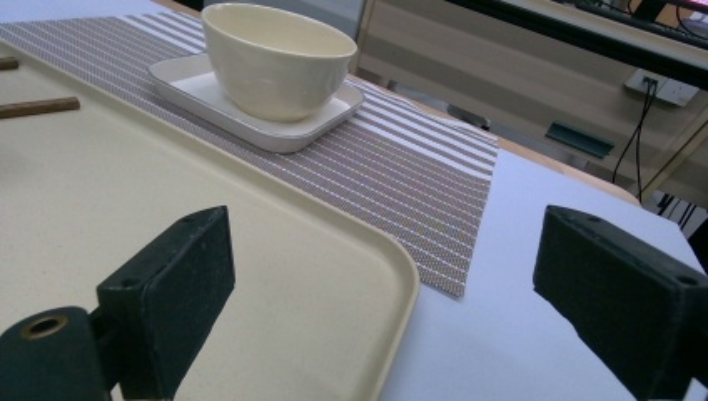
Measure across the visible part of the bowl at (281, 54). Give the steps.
Actual size ≈ 10.0 cm
Edge pixels: (207, 48), (341, 81)
Size in the image = √((341 − 207)² + (81 − 48)²) = 138 px
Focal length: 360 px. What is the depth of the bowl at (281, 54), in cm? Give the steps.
Distance = focal length × actual size / size in the image = 360 × 10.0 / 138 = 26.1 cm
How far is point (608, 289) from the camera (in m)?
0.075
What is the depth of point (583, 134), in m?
1.253
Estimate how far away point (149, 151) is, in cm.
22.8
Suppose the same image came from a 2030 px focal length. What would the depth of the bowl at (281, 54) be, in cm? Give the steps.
Distance = focal length × actual size / size in the image = 2030 × 10.0 / 138 = 147.1 cm
